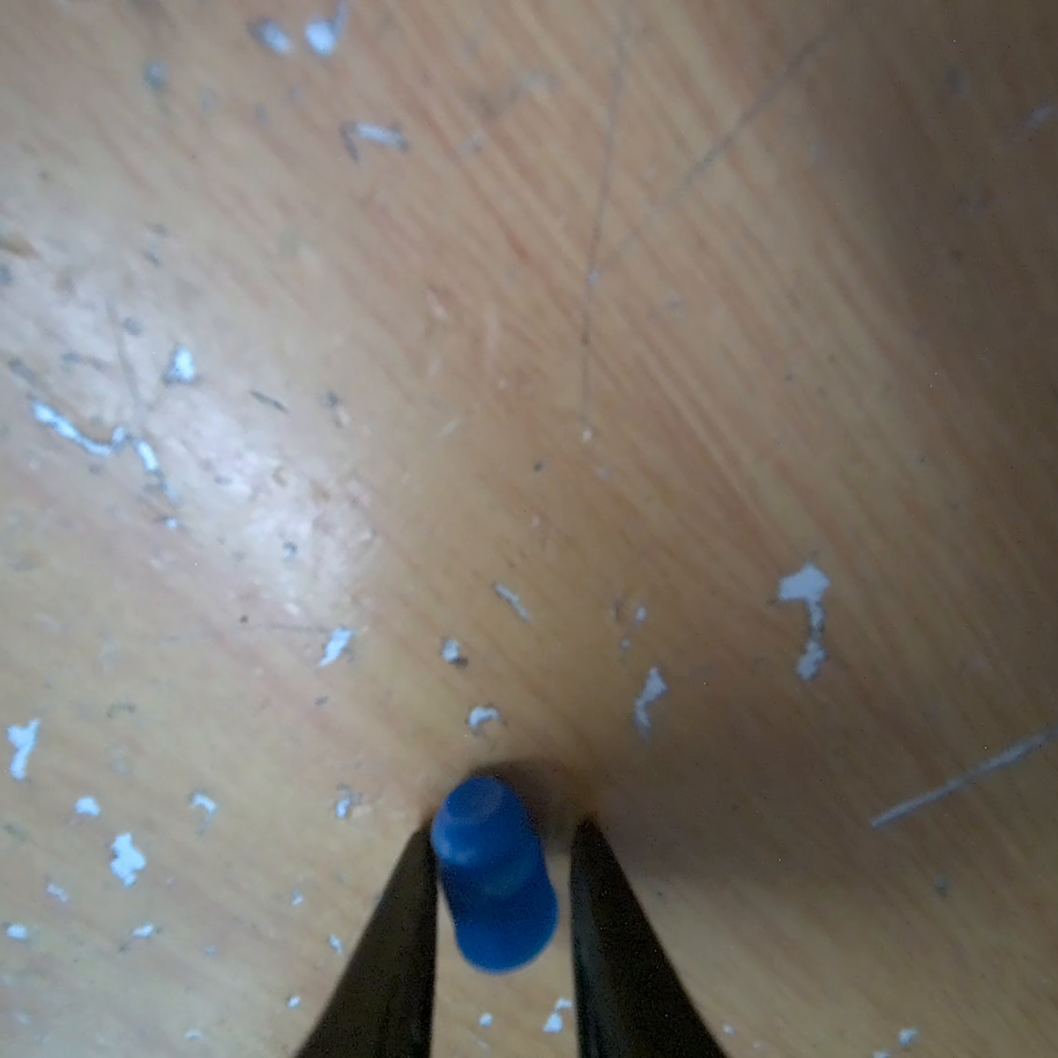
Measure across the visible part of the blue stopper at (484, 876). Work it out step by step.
Actual size ≈ 1.5 cm
Opposite edges: (442, 888), (544, 860)
Apparent size = √((544 - 442)² + (888 - 860)²) = 106 px
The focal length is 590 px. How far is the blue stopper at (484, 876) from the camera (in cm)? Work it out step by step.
Distance from the camera = focal length × actual size / apparent size = 590 × 1.5 / 106 = 8.3 cm
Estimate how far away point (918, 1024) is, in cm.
10.6
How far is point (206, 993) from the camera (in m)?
0.111
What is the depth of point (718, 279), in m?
0.061
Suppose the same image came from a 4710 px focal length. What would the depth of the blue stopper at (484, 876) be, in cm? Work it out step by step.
Distance from the camera = focal length × actual size / apparent size = 4710 × 1.5 / 106 = 66.7 cm
